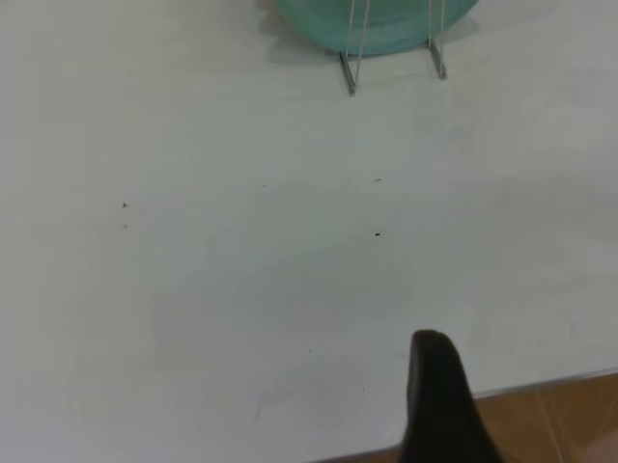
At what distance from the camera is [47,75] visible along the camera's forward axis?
0.569 m

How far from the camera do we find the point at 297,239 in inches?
18.76

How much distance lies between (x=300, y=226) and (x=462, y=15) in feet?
0.803

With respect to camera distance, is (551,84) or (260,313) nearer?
(260,313)

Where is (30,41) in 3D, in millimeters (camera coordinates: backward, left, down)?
(-589, 281, -195)

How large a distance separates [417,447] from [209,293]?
0.388m

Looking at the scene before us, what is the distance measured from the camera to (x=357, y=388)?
1.382ft

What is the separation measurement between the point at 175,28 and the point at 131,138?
13.3 centimetres

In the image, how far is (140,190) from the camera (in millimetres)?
506

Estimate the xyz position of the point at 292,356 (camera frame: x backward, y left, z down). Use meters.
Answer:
(-0.434, 0.017, 0.087)

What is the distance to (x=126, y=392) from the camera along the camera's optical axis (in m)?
0.430

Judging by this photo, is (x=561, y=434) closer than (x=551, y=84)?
Yes

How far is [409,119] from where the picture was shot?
20.60 inches

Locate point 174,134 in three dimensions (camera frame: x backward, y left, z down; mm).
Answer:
(-530, 126, -93)

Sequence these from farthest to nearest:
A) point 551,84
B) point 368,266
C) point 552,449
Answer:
point 551,84 > point 368,266 > point 552,449

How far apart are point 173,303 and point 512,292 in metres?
0.258

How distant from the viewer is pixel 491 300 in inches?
17.51

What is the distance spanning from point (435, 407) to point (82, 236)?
1.468 ft

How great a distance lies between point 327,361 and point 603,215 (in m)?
0.246

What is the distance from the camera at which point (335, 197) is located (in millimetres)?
492

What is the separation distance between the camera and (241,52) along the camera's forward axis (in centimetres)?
56.8

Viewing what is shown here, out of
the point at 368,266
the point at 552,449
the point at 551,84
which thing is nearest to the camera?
the point at 552,449

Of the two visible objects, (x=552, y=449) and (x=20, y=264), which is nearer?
(x=552, y=449)
